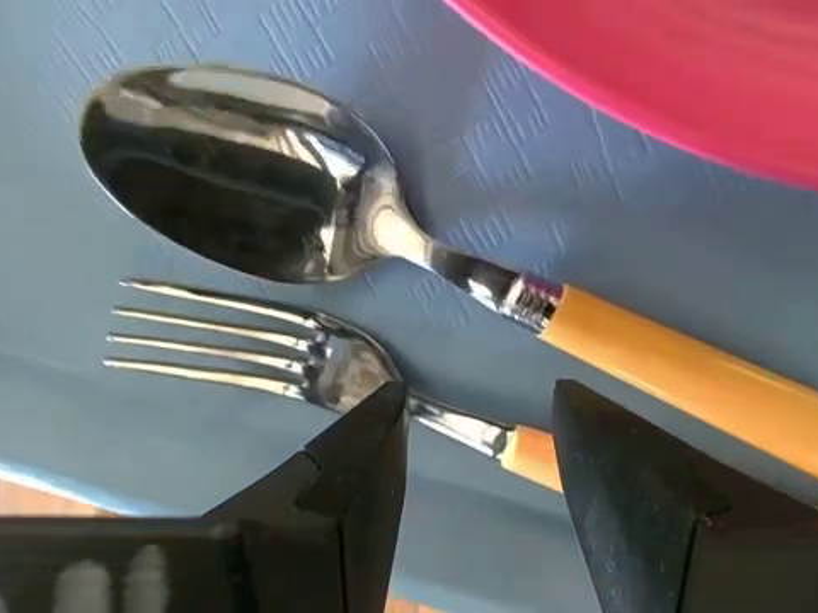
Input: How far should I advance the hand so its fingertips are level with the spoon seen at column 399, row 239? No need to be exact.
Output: Approximately 2 centimeters.
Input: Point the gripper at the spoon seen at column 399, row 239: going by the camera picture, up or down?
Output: Direction: up.
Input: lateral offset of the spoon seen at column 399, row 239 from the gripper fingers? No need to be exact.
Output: 2 centimeters left.
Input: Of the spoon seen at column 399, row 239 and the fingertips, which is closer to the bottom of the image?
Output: The fingertips are nearer the bottom of the image than the spoon seen at column 399, row 239.
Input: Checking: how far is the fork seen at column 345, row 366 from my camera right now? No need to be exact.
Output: Estimated at 13 centimeters.
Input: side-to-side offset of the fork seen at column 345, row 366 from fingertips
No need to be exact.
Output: Approximately 3 centimeters left.
